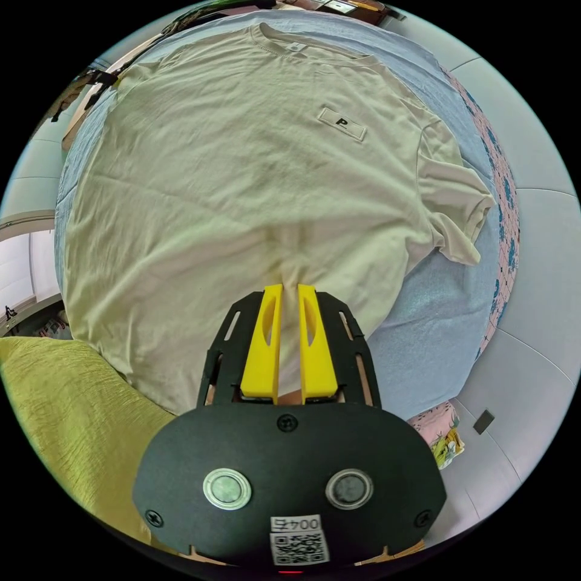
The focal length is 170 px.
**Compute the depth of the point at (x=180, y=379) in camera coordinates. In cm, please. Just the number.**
25.1

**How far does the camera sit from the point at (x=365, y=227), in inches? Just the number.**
7.7

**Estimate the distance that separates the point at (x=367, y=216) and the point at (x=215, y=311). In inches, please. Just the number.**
9.4

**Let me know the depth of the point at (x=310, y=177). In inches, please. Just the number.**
7.1

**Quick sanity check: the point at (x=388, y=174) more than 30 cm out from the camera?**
No

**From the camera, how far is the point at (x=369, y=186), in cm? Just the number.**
18.6

